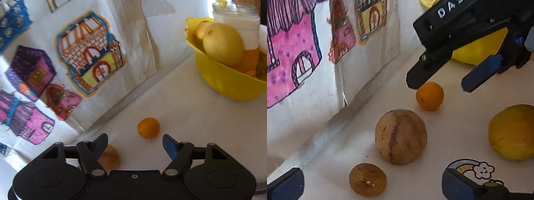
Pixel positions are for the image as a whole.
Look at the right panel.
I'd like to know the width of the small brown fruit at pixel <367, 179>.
1.1 in

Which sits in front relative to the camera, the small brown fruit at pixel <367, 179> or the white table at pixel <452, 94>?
The small brown fruit

